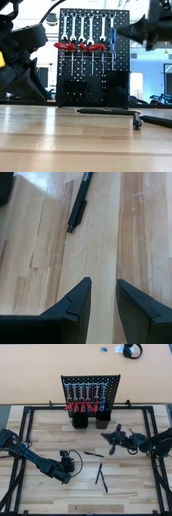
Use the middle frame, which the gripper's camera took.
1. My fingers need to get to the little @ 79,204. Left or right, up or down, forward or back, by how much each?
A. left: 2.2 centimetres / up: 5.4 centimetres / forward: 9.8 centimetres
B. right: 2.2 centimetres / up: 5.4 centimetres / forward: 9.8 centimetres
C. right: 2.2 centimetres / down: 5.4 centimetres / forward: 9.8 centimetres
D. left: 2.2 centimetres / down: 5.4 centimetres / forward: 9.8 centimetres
A. left: 2.2 centimetres / up: 5.4 centimetres / forward: 9.8 centimetres
